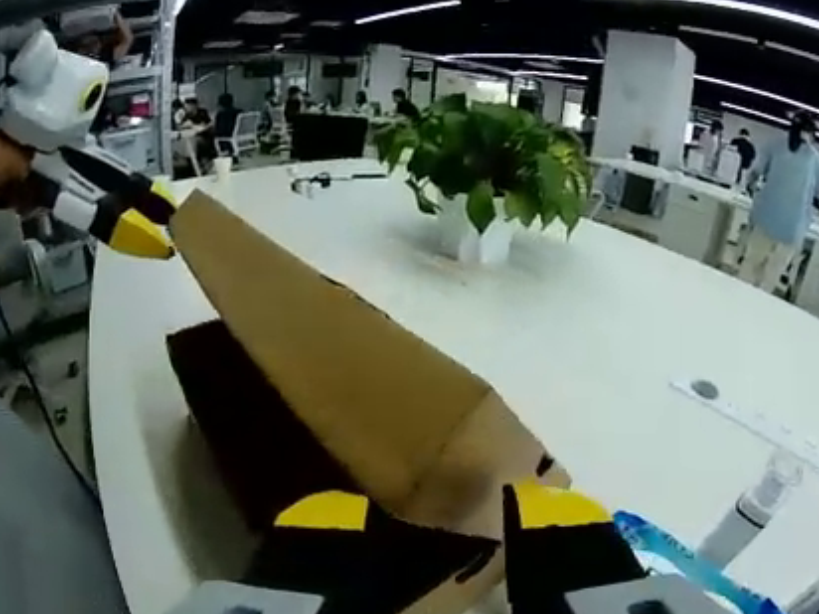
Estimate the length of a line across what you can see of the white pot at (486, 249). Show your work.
True size ≈ 12.8 cm
Edge pixels: (441, 226), (512, 234)
Size in pixels = √((512 - 441)² + (234 - 226)²) = 71 px
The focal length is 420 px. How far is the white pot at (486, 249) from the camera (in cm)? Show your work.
Depth = focal length × true size / size in pixels = 420 × 12.8 / 71 = 75.7 cm
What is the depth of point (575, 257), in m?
0.82
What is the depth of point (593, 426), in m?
0.38
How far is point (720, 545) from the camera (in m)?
0.20
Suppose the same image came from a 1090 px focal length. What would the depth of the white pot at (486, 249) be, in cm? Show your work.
Depth = focal length × true size / size in pixels = 1090 × 12.8 / 71 = 196.5 cm
